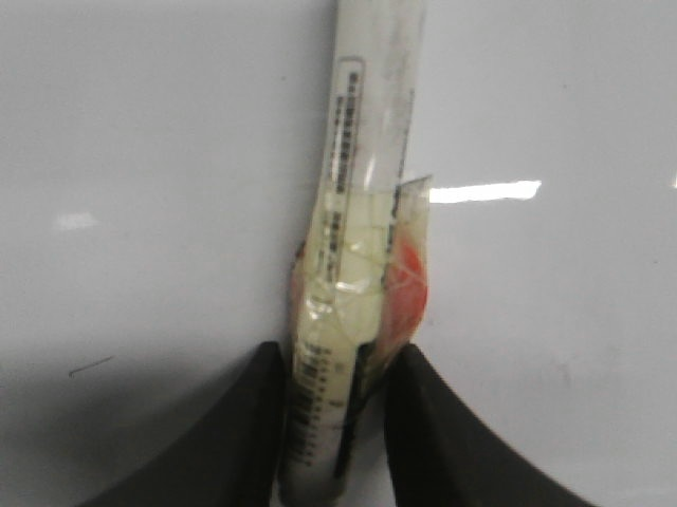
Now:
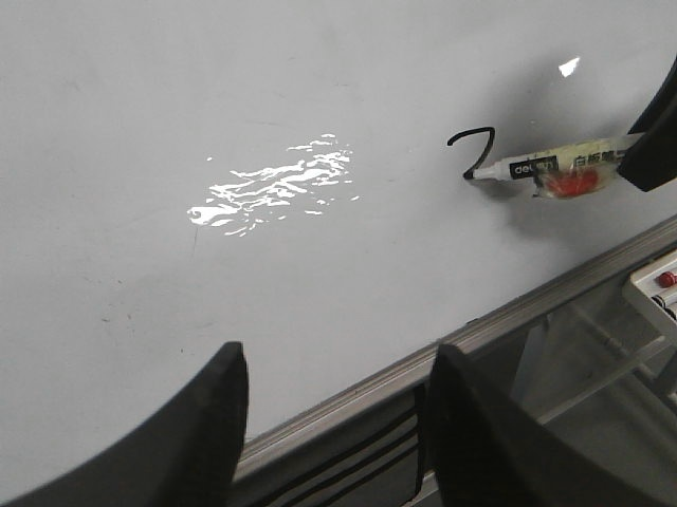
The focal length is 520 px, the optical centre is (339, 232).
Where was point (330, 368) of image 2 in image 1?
out of view
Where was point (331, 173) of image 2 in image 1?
out of view
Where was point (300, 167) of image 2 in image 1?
out of view
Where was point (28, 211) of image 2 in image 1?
out of view
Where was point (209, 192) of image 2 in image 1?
out of view
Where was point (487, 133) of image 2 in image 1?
out of view
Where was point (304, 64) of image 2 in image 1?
out of view
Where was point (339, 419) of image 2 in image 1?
out of view
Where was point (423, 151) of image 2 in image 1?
out of view
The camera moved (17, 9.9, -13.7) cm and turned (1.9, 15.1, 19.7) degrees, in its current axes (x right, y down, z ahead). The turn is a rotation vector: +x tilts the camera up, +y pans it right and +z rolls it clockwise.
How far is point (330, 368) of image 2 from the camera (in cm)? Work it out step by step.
Match in image 1: out of view, so can't triangulate
Depth ≈ 32.8 cm
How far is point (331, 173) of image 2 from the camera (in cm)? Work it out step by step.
Match in image 1: out of view, so can't triangulate
Depth ≈ 31.4 cm
